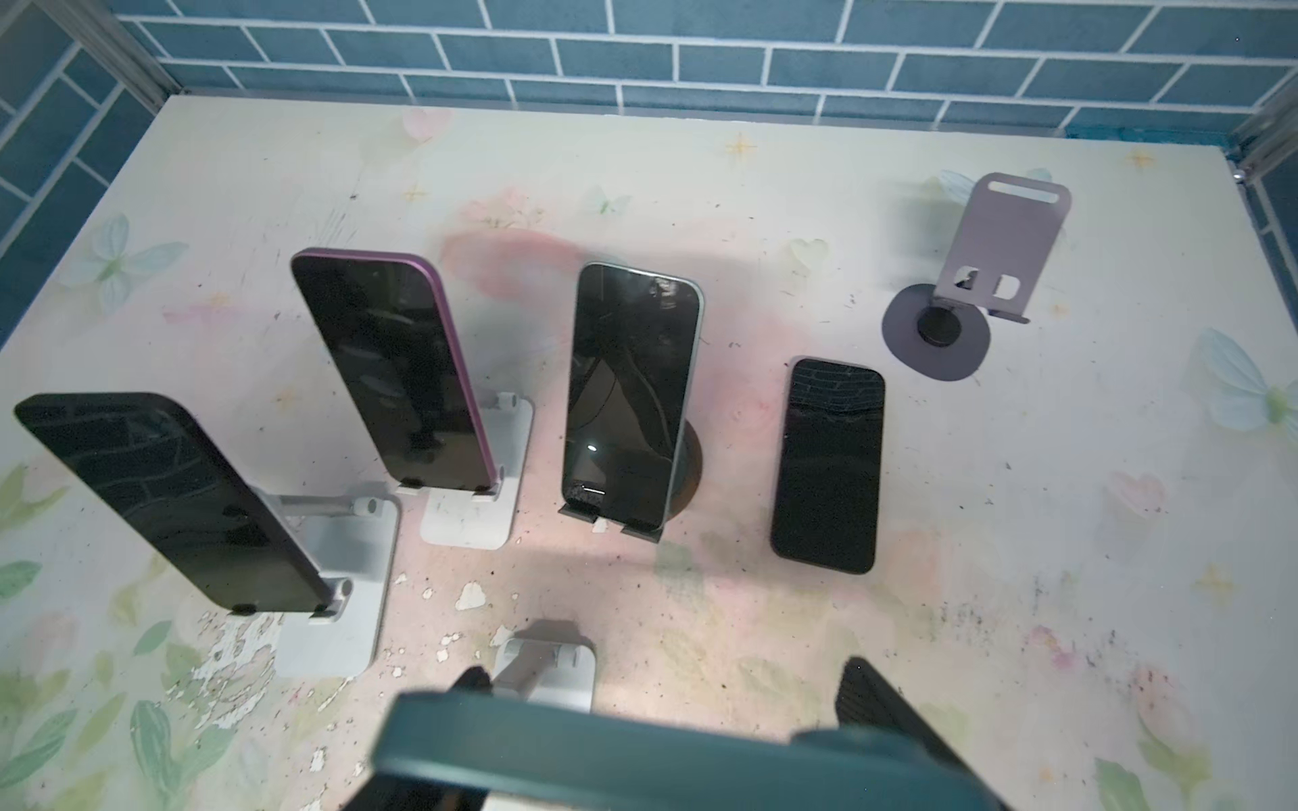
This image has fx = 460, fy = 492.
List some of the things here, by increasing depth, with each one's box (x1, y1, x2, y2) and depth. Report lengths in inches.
1. black smartphone: [14, 393, 333, 614], 8.1 in
2. black smartphone: [291, 249, 500, 491], 9.3 in
3. black smartphone: [562, 263, 702, 532], 10.3 in
4. purple phone stand: [882, 173, 1071, 381], 12.1 in
5. black smartphone: [771, 358, 885, 574], 13.0 in
6. white phone stand: [258, 491, 400, 678], 13.3 in
7. white phone stand: [397, 393, 533, 550], 13.4 in

